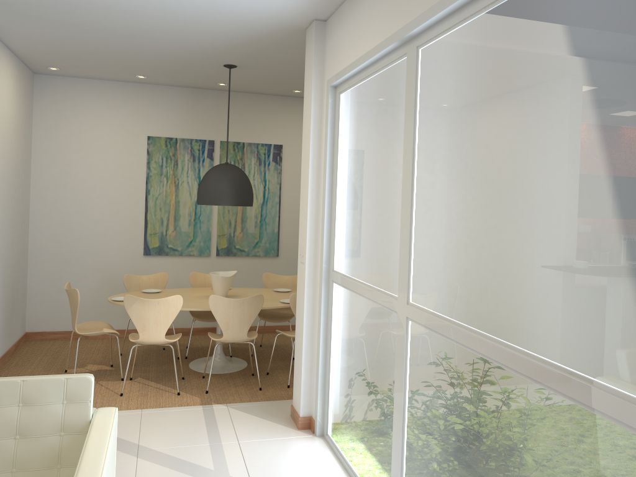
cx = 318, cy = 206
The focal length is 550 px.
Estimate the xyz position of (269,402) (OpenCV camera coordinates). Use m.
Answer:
(-0.43, 1.73, 4.82)

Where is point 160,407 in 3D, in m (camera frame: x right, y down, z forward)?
(-1.33, 1.70, 4.65)

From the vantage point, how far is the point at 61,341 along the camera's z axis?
260 inches

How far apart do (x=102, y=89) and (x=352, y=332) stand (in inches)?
189

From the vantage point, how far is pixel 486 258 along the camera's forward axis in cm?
219

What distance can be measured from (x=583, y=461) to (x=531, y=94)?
120 centimetres

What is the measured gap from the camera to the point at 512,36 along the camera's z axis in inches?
81.5

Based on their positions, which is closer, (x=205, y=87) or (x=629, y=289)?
(x=629, y=289)

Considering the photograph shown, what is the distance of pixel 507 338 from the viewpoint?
2042mm

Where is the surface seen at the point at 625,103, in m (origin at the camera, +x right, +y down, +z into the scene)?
(0.87, -0.29, 1.55)

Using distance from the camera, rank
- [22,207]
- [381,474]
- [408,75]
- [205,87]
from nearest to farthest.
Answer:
[408,75] → [381,474] → [22,207] → [205,87]

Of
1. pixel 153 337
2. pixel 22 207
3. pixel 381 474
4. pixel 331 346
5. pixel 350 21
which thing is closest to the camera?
pixel 381 474

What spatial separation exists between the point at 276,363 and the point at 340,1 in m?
3.88

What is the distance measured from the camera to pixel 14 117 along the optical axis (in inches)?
227

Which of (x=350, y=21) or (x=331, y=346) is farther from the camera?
(x=331, y=346)

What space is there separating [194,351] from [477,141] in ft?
16.3

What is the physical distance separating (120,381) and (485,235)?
4.29 meters

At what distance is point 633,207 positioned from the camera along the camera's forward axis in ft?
4.96

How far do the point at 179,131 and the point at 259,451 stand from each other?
4.36 metres

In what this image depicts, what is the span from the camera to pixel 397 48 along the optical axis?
3.08m

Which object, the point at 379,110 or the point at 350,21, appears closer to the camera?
the point at 379,110

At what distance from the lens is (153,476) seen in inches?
137

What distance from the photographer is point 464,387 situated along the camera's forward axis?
7.59ft
